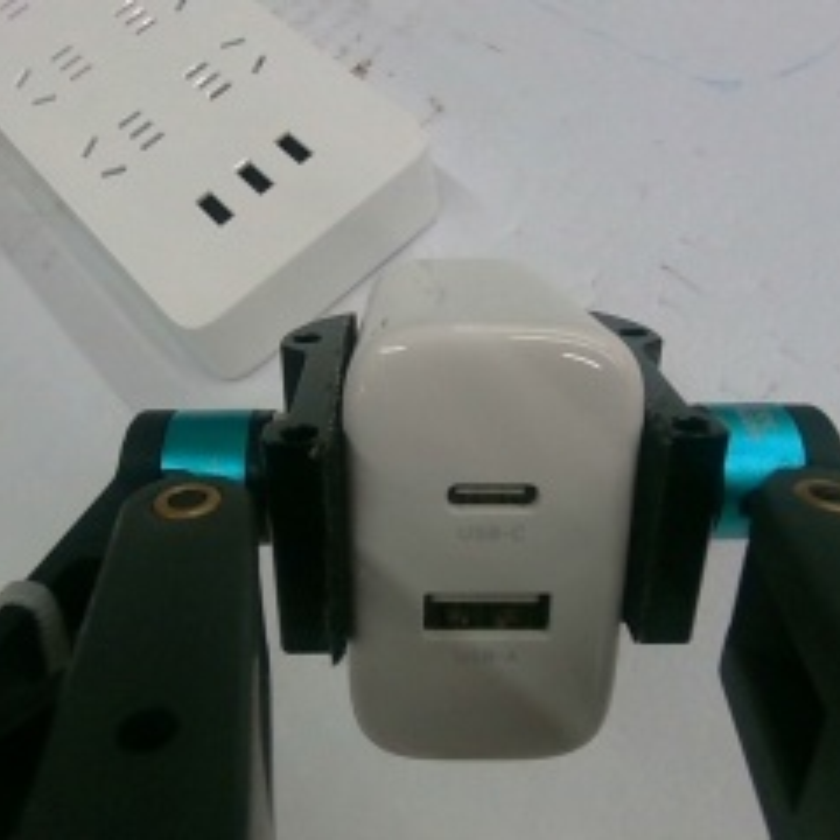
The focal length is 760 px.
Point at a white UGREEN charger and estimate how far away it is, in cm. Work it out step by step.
Pixel: (491, 404)
Edge pixels: (351, 509), (628, 509)
Size in the image = 628 - 351 = 277 px
Actual size ≈ 3.2 cm
Distance = focal length · actual size / size in the image = 760 · 3.2 / 277 = 8.8 cm
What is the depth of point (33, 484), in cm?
21.3
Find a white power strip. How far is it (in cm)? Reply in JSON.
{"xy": [239, 169], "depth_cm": 20.9}
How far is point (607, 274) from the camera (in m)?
0.215
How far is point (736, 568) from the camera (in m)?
0.178
